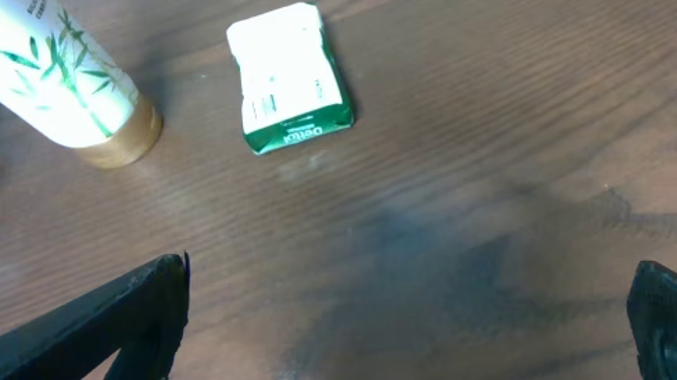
Taken left-right from the claw, the green-white packet at (x=294, y=106) is located 2.3 in left.
